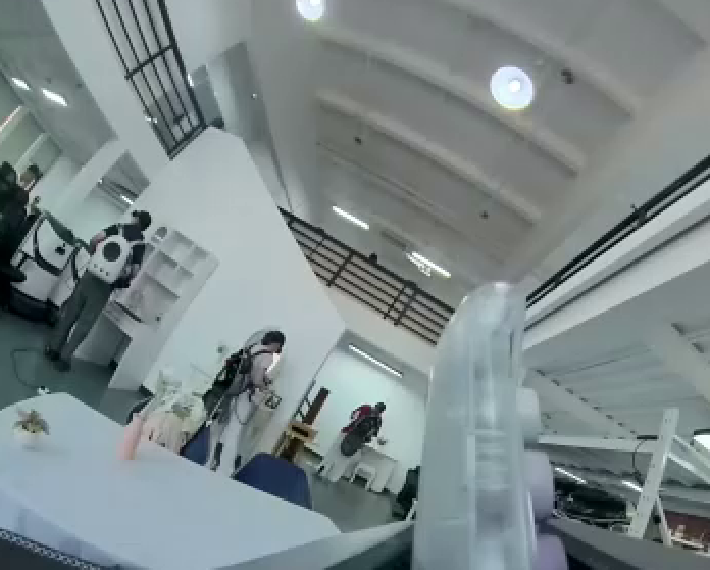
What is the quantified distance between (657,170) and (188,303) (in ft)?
20.353

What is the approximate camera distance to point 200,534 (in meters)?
0.639

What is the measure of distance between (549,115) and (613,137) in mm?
1062

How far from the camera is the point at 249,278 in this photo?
4.131 m

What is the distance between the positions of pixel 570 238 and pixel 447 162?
9.299 feet

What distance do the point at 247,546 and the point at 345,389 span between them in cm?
532.4

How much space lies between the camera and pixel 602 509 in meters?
0.884

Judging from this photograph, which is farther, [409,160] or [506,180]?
[409,160]

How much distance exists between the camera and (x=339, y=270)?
19.206 ft

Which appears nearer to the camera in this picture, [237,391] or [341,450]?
[237,391]

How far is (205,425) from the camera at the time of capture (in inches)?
59.15

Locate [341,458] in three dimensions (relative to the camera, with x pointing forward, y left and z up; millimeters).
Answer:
(4562, 360, -2702)

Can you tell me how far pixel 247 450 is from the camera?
3.194 metres

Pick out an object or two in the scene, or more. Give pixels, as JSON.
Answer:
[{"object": "table", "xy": [92, 491]}]

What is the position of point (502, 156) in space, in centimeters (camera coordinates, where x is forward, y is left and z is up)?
(542.8, -255.2, 256.1)

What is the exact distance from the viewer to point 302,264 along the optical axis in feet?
13.851

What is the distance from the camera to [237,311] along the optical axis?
3.967 meters

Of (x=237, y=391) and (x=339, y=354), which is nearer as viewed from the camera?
(x=237, y=391)
